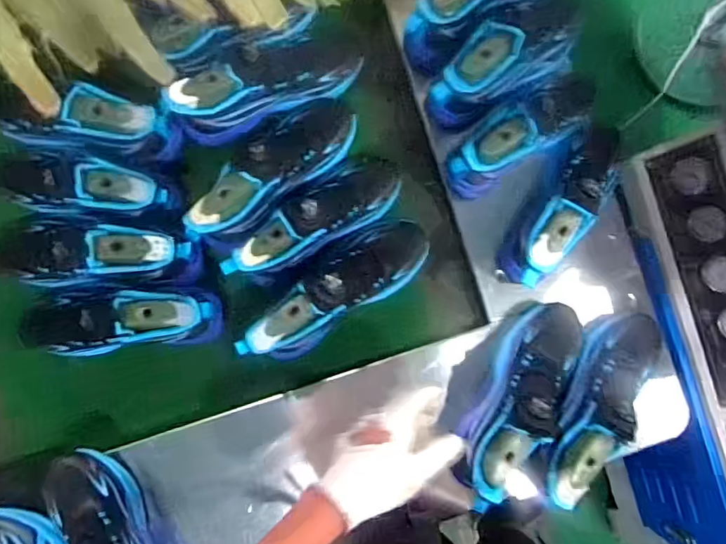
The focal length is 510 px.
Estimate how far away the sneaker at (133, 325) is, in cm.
66.6
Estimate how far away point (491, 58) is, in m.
0.659
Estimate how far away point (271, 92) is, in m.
0.653
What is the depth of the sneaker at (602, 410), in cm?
65.2
